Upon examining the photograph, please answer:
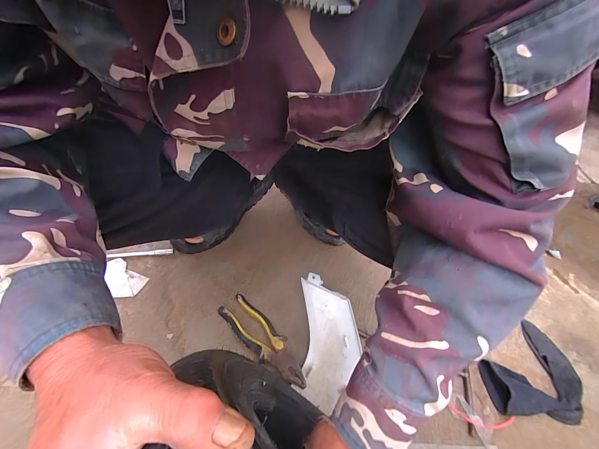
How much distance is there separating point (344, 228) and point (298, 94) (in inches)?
10.23

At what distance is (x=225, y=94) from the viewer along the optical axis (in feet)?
0.666

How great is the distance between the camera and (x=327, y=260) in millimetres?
601

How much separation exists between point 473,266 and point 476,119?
113 millimetres

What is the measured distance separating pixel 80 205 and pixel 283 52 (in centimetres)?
21.7

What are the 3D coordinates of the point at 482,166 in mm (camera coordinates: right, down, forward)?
(143, -45, 211)

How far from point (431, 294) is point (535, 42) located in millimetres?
183

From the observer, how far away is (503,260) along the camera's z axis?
21.1cm

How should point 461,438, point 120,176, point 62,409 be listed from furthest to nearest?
point 461,438
point 120,176
point 62,409

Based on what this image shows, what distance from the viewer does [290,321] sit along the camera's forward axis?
1.640 feet

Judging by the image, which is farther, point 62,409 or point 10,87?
point 10,87

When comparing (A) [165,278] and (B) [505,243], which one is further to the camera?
(A) [165,278]

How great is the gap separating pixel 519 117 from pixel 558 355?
538 mm

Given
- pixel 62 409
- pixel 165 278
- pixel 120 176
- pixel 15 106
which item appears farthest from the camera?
pixel 165 278

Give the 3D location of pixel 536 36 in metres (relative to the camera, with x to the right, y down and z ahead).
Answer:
(0.138, -0.110, 0.158)

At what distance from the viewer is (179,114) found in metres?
0.227

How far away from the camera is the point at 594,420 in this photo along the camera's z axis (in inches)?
17.31

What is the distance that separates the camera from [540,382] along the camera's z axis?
469 millimetres

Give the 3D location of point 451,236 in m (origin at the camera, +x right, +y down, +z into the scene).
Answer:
(0.124, 0.009, 0.222)

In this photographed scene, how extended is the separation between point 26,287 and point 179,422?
0.131m

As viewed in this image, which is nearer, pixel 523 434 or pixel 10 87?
pixel 10 87

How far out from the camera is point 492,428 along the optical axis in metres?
0.409

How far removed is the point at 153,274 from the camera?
0.529m
